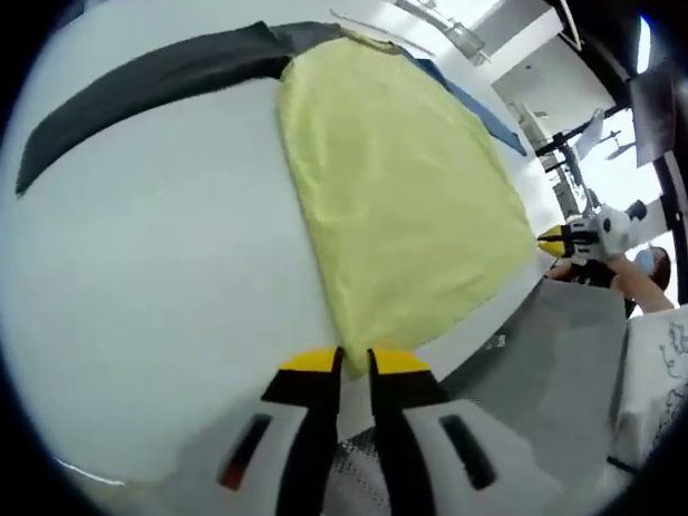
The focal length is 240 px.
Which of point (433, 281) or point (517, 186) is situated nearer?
point (433, 281)

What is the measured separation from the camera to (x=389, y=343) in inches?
5.74

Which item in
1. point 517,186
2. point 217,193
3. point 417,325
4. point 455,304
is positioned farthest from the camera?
point 517,186

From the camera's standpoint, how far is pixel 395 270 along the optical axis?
0.534 ft

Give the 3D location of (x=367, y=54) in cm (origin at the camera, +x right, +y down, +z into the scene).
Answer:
(3.0, -28.6, 23.6)

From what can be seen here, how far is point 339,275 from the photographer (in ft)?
0.472

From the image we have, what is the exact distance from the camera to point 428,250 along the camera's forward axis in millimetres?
182

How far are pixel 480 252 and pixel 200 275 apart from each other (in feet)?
0.800

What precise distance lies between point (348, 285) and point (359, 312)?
18mm

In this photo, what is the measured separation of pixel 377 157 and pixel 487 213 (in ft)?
0.534

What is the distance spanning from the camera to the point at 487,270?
8.43 inches

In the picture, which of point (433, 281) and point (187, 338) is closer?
point (187, 338)

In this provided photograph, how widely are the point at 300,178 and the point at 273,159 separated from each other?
0.024 meters

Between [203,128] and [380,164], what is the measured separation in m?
0.143

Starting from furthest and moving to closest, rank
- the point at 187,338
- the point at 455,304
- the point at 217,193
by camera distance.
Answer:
the point at 455,304 → the point at 217,193 → the point at 187,338

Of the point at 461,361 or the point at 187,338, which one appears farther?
the point at 461,361

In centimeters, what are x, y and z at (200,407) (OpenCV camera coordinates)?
(-7.9, 8.2, 9.0)

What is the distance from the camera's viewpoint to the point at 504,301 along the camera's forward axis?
21.8 cm

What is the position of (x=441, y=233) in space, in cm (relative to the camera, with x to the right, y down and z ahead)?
(8.5, -2.1, 19.4)

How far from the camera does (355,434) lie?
12.0 centimetres

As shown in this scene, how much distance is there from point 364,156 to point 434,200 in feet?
0.254

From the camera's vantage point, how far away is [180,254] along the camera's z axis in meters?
0.107

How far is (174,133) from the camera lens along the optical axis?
11.7 centimetres
